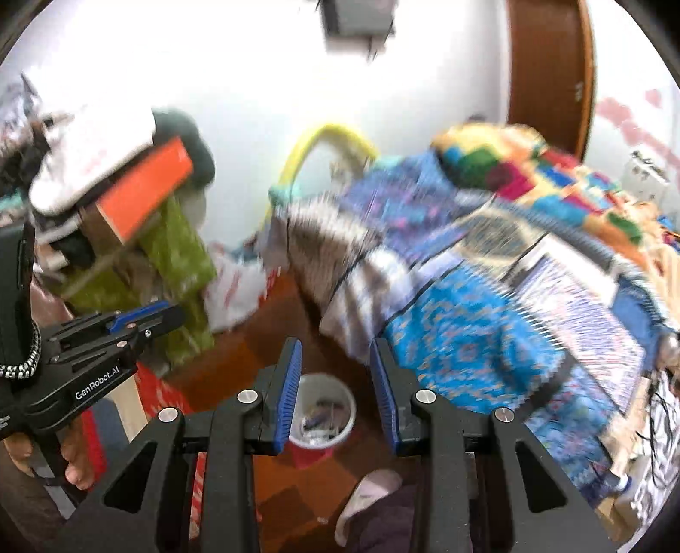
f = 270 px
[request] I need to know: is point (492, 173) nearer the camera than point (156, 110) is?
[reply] no
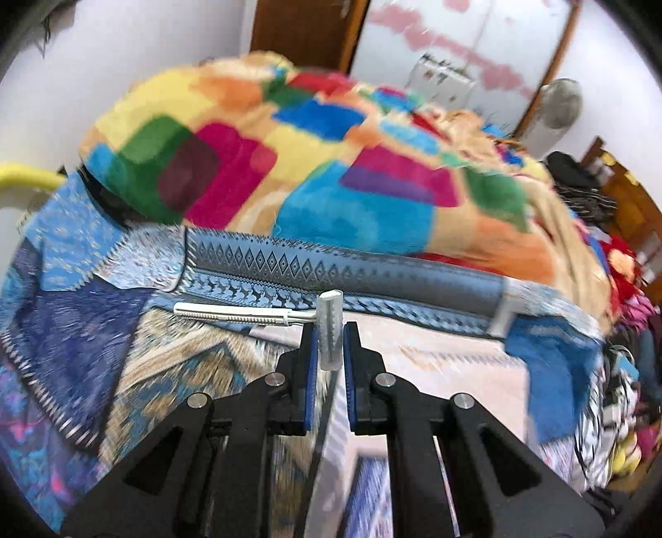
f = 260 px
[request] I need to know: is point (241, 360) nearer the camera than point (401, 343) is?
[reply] yes
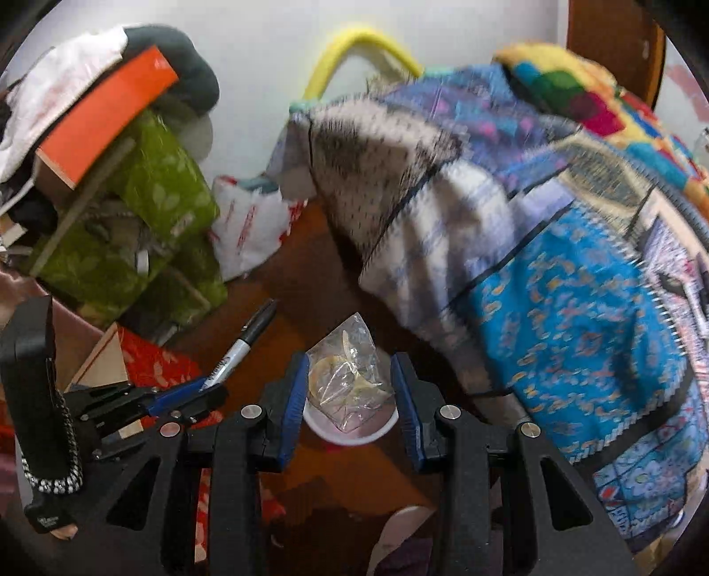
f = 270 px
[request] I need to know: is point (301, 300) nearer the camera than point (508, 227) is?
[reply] no
